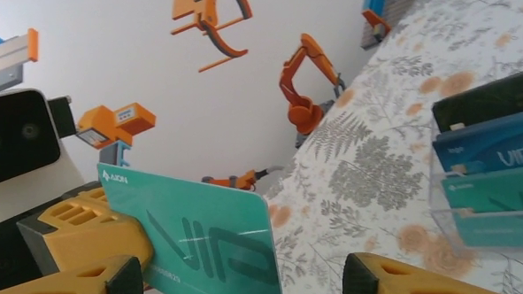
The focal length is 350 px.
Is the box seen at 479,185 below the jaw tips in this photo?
no

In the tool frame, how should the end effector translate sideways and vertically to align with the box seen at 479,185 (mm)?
right 186 millimetres and down 76 millimetres

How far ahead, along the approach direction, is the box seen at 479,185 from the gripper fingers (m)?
0.159 metres

